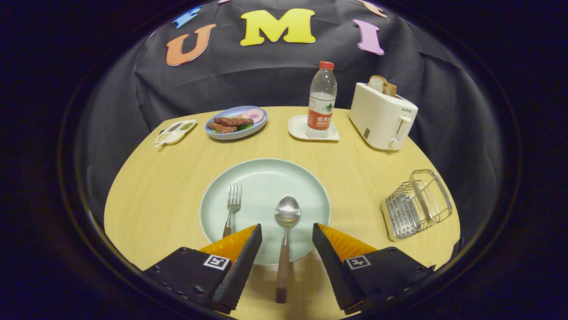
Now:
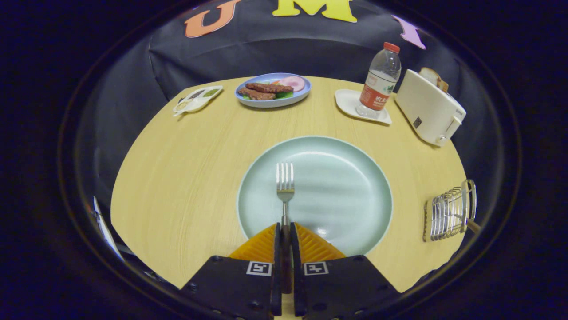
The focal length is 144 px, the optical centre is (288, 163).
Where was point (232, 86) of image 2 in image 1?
[204, 121]
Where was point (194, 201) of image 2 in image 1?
[172, 214]
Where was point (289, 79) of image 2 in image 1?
[251, 112]
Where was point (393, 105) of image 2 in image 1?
[347, 121]
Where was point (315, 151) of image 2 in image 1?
[262, 172]
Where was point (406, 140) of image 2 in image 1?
[356, 151]
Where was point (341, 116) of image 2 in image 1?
[292, 140]
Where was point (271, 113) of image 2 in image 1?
[233, 144]
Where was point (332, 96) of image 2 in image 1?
[286, 124]
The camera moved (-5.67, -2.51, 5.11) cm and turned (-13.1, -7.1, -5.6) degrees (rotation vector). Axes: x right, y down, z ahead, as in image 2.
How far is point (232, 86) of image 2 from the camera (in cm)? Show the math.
Match in image 1: (204, 121)
Lens distortion: too large to triangulate
Depth ≈ 41.7 cm
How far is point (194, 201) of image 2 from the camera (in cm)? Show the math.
Match in image 1: (172, 214)
Lens distortion: too large to triangulate
Depth ≈ 18.4 cm
